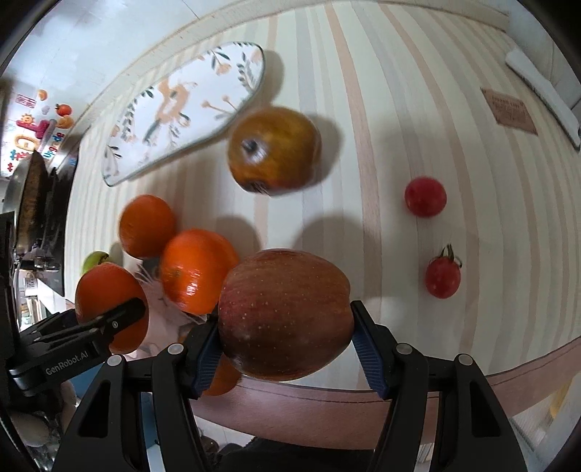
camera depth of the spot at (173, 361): 6.4 centimeters
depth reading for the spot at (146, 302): 16.4 centimeters
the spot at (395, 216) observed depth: 14.6 centimeters
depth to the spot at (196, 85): 21.1 centimeters
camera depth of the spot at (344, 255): 15.5 centimeters
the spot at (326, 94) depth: 16.8 centimeters
